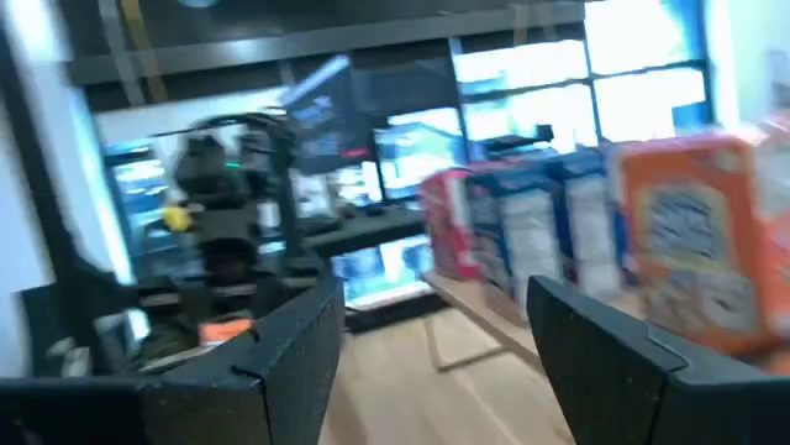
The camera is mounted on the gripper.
### so is the orange box located at (706, 179) left of the tool tip or what
No.

### Where does the blue box located at (509, 192) sit laterally compared with the fingertips, in inches?
Something like 2.7 in right.

### Tell me whether the orange box located at (706, 179) is above or below the gripper axis in the wrist view, and how far. I need it in inches.
The orange box located at (706, 179) is 0.3 in up.

### find the forward offset of the orange box located at (706, 179) from the fingertips along the tool axis
I need it in inches.
Roughly 3.7 in ahead of the tips.

### Robot self-check: advance 9.8 in in gripper direction; still short of the blue box located at (509, 192)?
No.

